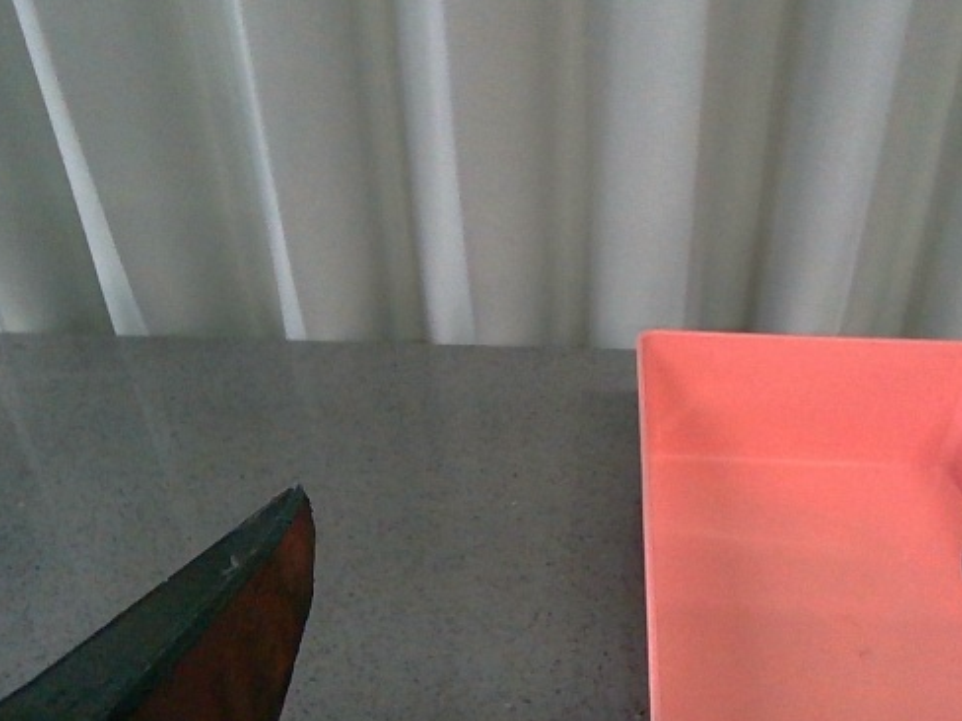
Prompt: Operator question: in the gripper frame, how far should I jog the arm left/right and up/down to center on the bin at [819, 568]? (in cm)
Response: Shift 15 cm right and 30 cm down.

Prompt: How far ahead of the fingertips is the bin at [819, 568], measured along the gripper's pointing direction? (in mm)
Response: The bin at [819, 568]: 278 mm.

